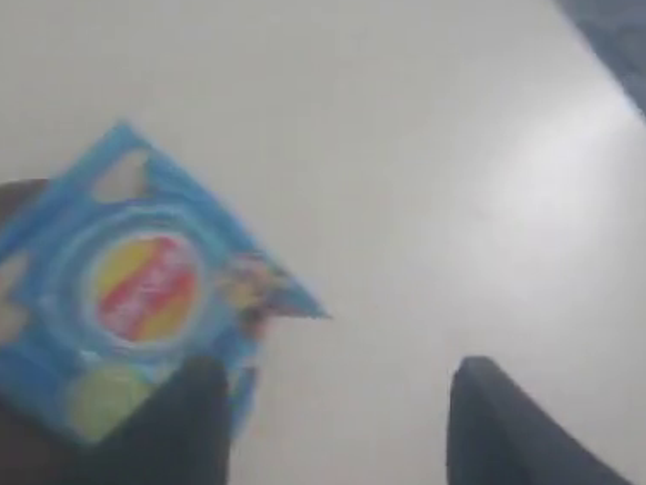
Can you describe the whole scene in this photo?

A blurry view looks down on a pale, shiny surface with a bright reflection toward the right. A blue packet with a round red and yellow logo is on the left, with something dark brown partly visible behind it. Two dark gripper fingers reach in from the bottom edge.

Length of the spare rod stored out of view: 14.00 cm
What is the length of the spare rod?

14.00 cm

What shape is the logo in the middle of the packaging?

Round

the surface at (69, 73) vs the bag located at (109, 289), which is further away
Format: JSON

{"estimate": "surface at (69, 73)"}

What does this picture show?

It shows a blue snack-style packet near a robot gripper's dark fingers, over a pale, glossy surface.

